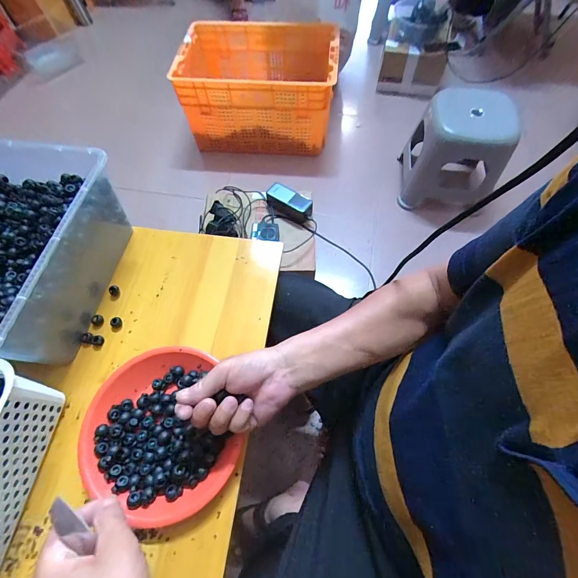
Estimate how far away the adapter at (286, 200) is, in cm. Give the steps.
Endpoints: (266, 191), (311, 215)
Actual size ≈ 14.2 cm
Size in the image = √((311 - 266)² + (215 - 191)²) = 51 px
Focal length ≈ 310 px
Distance = focal length × actual size / size in the image = 310 × 14.2 / 51 = 86.3 cm
